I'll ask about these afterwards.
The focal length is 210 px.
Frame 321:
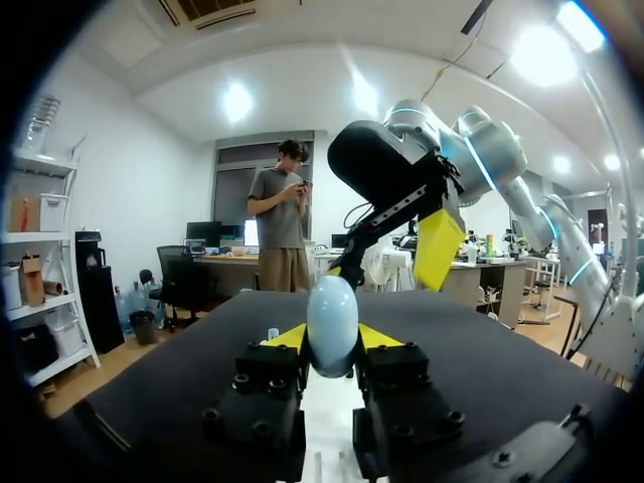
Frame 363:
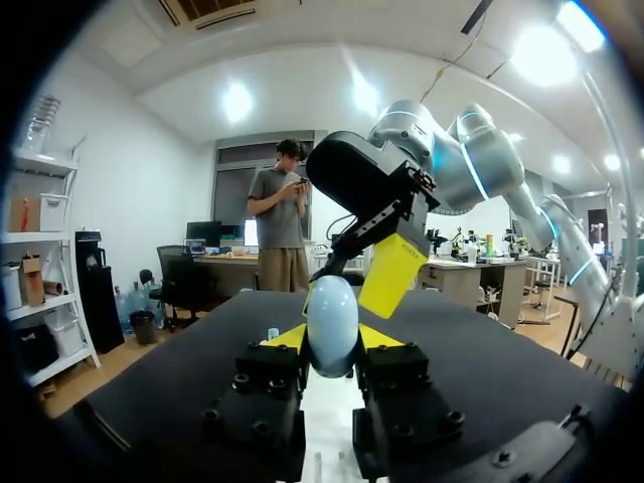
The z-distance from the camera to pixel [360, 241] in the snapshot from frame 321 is 0.2 m.
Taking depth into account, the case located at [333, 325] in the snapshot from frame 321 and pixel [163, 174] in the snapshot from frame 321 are 2.9 m apart.
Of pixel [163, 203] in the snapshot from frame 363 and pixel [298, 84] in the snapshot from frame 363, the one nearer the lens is pixel [298, 84] in the snapshot from frame 363.
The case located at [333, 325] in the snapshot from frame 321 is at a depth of 0.1 m.
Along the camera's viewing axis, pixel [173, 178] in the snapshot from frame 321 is 2.1 m out.
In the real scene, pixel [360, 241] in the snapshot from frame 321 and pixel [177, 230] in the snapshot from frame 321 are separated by 3.0 m, point to point.
